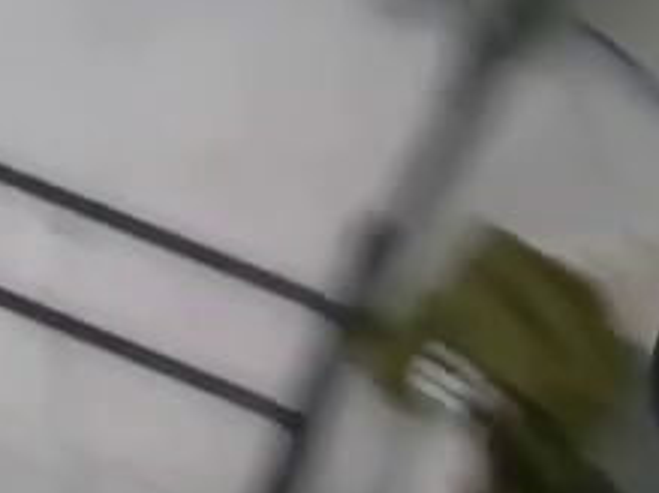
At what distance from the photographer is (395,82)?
4.245ft

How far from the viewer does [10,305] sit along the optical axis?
1021 millimetres

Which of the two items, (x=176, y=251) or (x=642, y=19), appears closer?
(x=176, y=251)

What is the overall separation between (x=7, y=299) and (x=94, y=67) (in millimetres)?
337

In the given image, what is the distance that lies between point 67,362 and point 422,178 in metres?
0.49

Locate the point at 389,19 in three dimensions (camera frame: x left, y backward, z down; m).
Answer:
(-0.074, -1.344, -0.300)

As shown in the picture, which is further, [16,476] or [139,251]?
[139,251]

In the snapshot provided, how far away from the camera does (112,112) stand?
1179mm

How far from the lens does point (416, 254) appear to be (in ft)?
3.82

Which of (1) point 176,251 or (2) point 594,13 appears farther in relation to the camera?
(2) point 594,13

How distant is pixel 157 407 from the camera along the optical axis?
39.31 inches

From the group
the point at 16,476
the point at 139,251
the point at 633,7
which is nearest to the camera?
the point at 16,476

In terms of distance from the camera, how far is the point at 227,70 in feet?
4.09

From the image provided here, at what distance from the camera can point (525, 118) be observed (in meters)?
1.31

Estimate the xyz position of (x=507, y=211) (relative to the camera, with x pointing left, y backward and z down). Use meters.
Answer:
(-0.211, -1.228, -0.040)

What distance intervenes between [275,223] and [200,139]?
14.4cm

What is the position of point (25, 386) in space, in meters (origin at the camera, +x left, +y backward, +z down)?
(0.318, -0.979, 0.145)

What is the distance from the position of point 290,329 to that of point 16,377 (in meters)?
0.30

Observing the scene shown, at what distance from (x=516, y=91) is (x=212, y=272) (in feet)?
1.63

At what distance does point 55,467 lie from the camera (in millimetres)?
943

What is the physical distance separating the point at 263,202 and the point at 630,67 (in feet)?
1.83

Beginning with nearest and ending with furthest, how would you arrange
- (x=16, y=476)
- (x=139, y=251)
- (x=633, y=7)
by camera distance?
(x=16, y=476) → (x=139, y=251) → (x=633, y=7)

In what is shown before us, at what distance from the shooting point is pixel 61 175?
111.6 cm
